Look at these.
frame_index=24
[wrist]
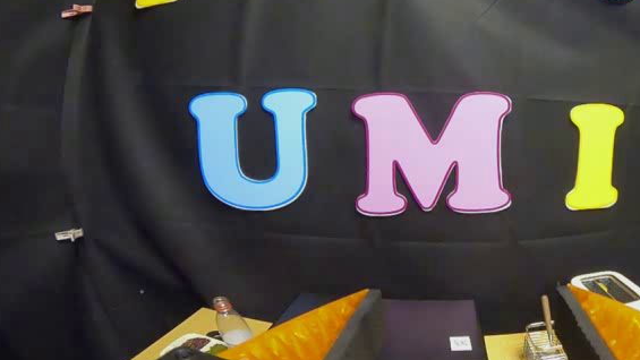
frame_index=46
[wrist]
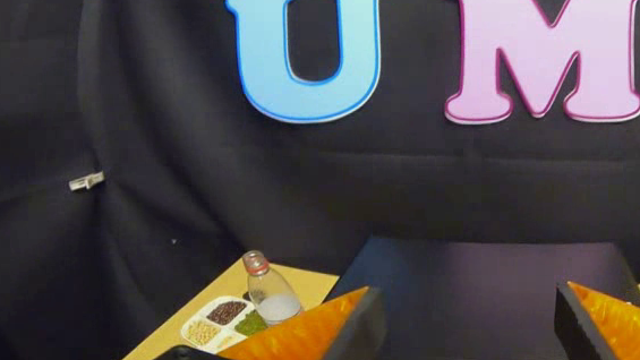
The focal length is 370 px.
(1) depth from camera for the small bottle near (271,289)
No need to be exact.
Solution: Approximately 436 millimetres.
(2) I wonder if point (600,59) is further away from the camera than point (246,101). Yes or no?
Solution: No.
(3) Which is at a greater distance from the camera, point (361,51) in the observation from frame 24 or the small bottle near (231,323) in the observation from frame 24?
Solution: Point (361,51) in the observation from frame 24.
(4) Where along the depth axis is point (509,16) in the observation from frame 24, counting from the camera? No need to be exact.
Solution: Approximately 744 millimetres.
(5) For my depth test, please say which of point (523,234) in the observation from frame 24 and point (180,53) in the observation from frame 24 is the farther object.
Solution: Point (180,53) in the observation from frame 24.
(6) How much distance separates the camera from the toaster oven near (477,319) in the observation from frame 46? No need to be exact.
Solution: Approximately 309 millimetres.
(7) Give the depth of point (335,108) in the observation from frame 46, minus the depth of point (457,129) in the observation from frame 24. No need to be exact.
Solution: -122 millimetres.
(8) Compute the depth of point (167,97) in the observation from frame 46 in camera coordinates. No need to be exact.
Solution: Approximately 828 millimetres.
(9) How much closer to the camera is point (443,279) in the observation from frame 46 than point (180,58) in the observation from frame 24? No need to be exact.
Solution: 561 millimetres.
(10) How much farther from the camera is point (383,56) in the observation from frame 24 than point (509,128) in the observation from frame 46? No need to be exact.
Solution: 242 millimetres.
